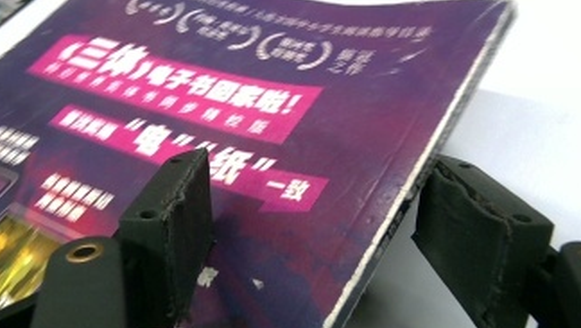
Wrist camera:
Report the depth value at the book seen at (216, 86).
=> Close to 14 centimeters.
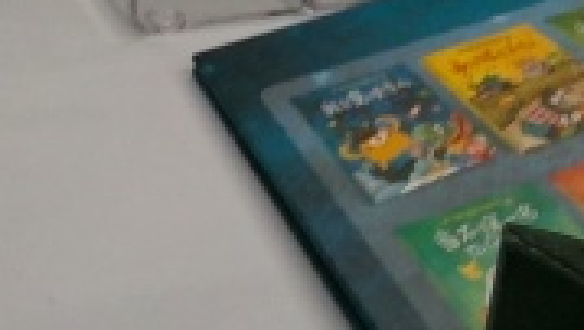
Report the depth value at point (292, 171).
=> Close to 21 centimeters.
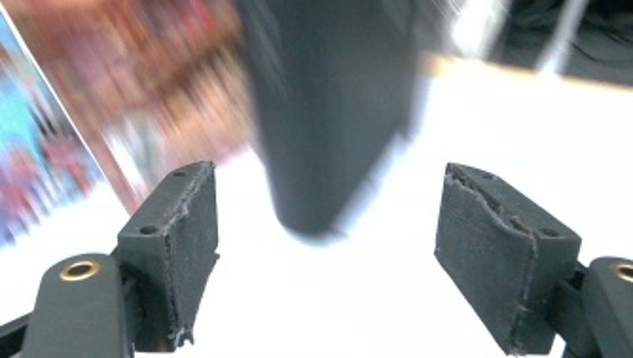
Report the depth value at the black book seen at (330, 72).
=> Close to 17 centimeters.
